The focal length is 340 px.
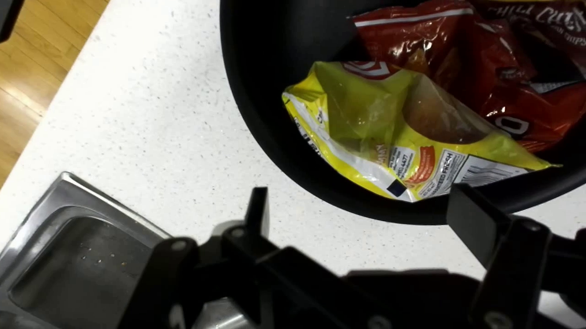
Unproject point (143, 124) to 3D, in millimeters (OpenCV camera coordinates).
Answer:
(-146, -39, 323)

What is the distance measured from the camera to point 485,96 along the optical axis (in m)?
0.218

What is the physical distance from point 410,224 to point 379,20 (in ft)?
0.522

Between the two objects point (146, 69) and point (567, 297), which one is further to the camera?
point (146, 69)

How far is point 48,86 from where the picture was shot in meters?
1.217

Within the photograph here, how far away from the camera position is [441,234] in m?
0.354

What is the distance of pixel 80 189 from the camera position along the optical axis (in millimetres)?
382

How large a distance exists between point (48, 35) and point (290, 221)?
119.6 cm

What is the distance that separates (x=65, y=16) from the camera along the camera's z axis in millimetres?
1065

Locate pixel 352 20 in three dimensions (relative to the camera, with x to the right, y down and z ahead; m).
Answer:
(0.041, -0.104, 0.241)

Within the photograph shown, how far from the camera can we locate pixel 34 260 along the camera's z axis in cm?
48.3

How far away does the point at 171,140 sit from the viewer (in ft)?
1.082

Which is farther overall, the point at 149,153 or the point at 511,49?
the point at 149,153

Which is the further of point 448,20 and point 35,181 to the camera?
point 35,181

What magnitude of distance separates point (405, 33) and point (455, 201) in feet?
0.398

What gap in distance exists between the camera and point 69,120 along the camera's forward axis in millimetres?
333

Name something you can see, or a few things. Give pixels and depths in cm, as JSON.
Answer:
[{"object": "red bag", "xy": [403, 32], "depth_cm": 21.9}]

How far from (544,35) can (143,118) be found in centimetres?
32.8
